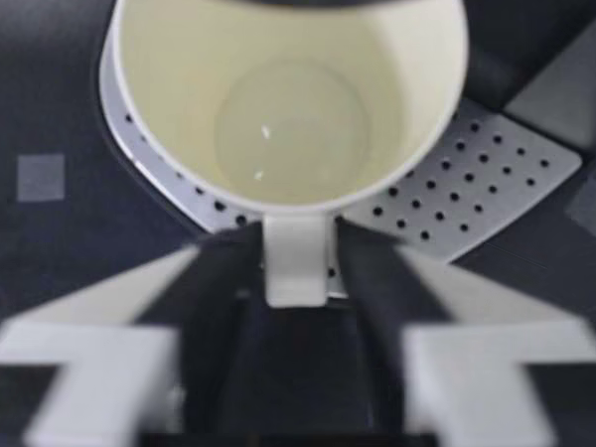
perforated cup tray visible = Yes.
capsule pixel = Not in frame.
camera range to the point at (514, 219) = 22 cm.
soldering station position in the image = Soldering station not found.
